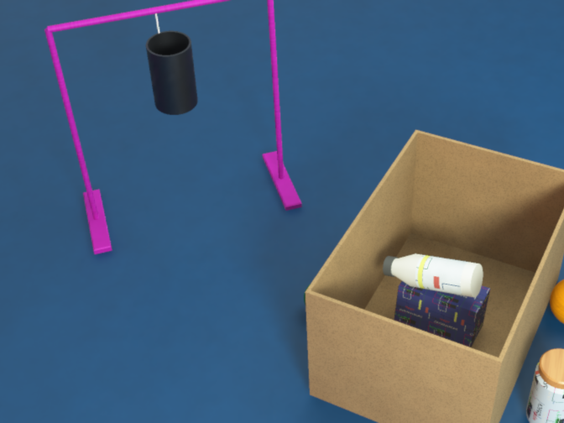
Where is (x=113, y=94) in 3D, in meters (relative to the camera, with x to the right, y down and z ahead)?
(-0.357, -0.248, 1.875)

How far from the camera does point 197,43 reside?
2.013 meters

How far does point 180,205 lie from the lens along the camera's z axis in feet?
5.255

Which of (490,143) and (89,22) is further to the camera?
(490,143)

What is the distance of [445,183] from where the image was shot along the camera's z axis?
1407 millimetres

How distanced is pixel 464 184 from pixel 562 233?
187mm

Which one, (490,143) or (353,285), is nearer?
(353,285)

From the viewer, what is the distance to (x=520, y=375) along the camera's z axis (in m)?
1.286

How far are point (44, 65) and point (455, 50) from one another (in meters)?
0.911

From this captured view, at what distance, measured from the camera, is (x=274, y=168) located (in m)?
1.648

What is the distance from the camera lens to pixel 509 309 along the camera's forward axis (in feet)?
4.518

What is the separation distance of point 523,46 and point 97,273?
1067mm

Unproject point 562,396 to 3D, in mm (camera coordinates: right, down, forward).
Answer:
(367, 242, 1145)

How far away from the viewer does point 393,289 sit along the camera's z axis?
4.656 ft

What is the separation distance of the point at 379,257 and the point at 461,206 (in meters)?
0.162

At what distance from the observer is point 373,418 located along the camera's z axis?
1239mm
